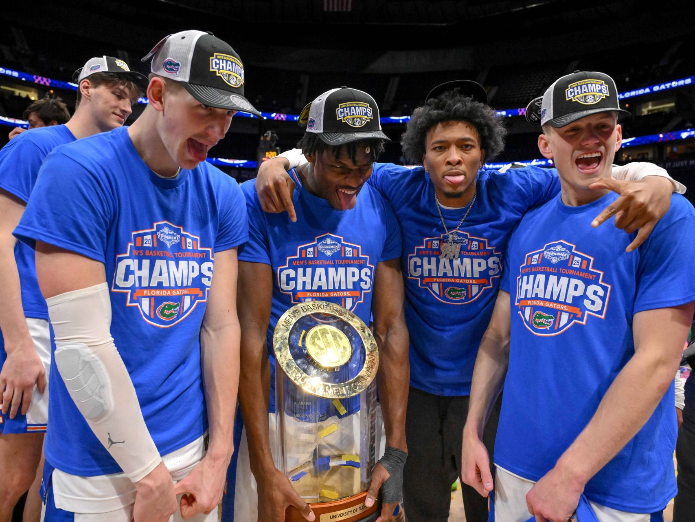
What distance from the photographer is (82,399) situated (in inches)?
47.9

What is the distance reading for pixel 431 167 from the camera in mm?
2074

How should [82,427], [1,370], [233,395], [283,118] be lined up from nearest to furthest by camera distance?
[82,427]
[233,395]
[1,370]
[283,118]

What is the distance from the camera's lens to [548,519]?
1445 mm

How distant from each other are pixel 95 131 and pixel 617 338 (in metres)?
2.24

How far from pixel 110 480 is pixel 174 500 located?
169mm

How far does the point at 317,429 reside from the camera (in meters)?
1.62

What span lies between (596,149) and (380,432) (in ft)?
4.20

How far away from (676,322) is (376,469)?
101cm

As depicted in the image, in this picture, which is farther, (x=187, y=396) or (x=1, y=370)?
(x=1, y=370)

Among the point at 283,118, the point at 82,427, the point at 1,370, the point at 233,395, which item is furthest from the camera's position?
the point at 283,118

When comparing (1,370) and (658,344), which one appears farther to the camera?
(1,370)

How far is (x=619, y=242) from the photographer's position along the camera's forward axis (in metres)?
1.48

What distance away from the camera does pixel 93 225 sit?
123cm

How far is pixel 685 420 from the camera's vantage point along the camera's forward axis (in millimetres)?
3001

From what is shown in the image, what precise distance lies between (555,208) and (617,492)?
0.89 metres

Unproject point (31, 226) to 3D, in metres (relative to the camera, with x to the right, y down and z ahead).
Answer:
(-0.71, -0.08, 1.16)

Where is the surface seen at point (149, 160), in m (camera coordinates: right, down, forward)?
(-0.53, -0.27, 1.39)

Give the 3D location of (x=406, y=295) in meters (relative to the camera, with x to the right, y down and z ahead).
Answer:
(0.25, 0.15, 2.18)

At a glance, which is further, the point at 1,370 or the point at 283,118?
the point at 283,118

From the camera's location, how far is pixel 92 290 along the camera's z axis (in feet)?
3.93

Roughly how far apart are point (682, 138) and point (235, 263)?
18.8 metres

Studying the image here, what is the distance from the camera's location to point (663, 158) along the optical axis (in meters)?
17.6
